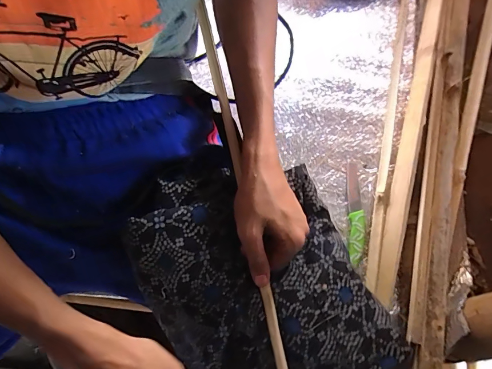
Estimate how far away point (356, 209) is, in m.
0.54
